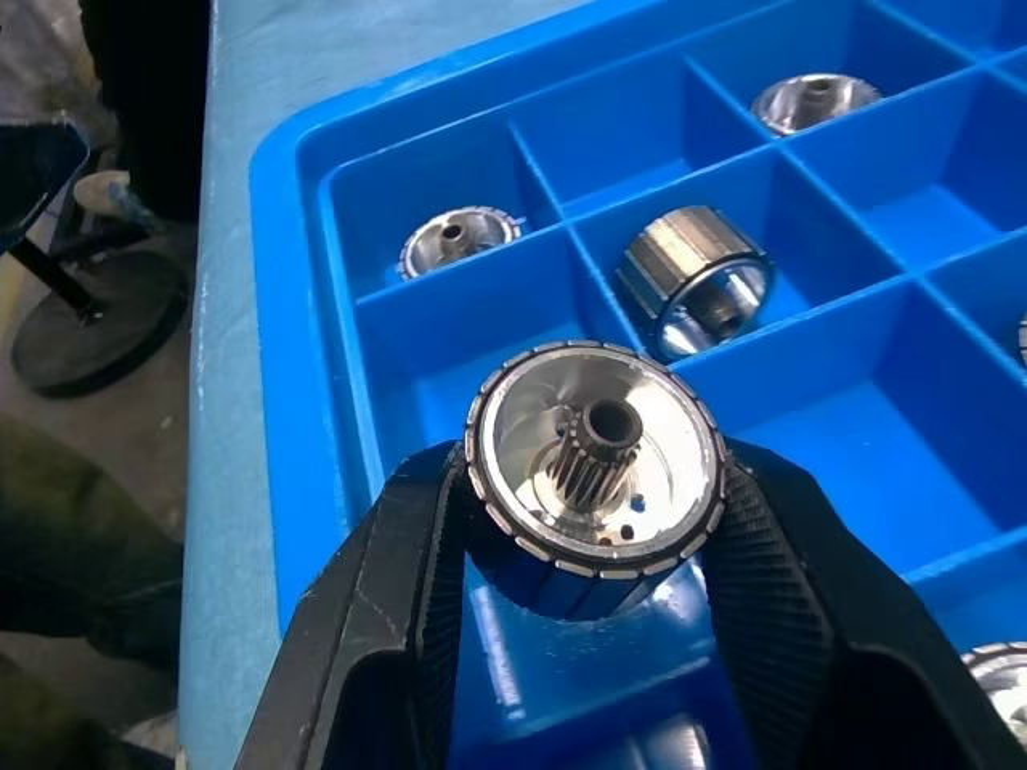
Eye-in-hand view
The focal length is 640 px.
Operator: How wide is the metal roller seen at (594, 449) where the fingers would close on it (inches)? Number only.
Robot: 1.3
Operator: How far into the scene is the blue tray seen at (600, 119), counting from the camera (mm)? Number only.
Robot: 186
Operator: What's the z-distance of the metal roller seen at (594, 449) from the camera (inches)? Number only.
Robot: 3.2
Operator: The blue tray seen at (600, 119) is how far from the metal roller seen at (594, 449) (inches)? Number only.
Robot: 5.4
